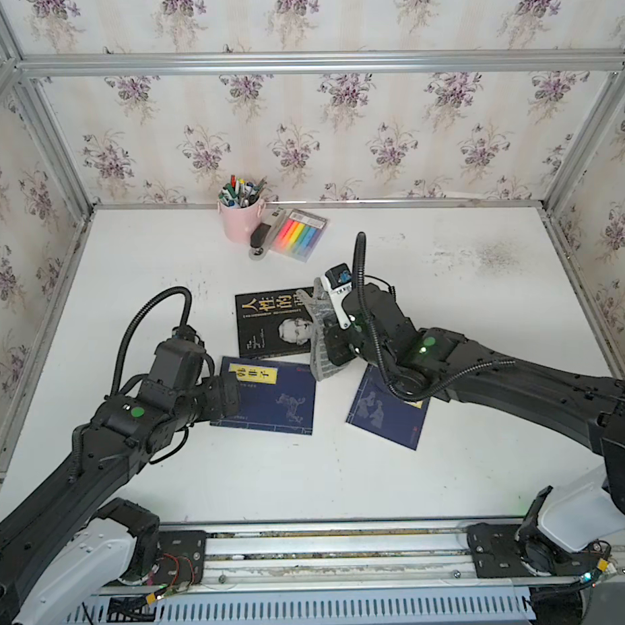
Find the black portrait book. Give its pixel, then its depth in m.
(269, 322), 1.008 m
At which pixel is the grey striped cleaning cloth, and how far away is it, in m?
(316, 303), 0.836 m
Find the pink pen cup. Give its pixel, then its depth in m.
(237, 222), 1.126 m
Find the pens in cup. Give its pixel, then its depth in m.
(240, 192), 1.124 m
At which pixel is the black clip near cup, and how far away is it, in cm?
(258, 236), 111.8 cm
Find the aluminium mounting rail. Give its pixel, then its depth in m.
(309, 557), 0.763 m
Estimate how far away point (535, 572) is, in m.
0.730
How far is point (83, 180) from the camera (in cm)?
120.7
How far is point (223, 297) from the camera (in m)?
1.062
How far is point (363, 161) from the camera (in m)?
1.202
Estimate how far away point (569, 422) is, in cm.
48.5
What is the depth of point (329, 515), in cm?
79.0
